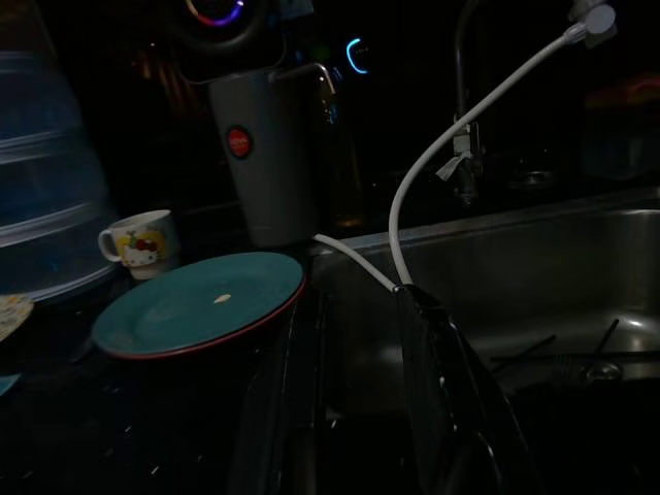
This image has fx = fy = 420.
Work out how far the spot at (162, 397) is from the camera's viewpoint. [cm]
About 32.8 centimeters
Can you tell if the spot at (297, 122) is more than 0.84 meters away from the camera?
No
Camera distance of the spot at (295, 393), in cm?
About 6.8 centimeters
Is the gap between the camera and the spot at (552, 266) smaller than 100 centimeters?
Yes
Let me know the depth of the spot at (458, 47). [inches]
About 22.9 inches
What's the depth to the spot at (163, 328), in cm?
About 44.2 centimeters
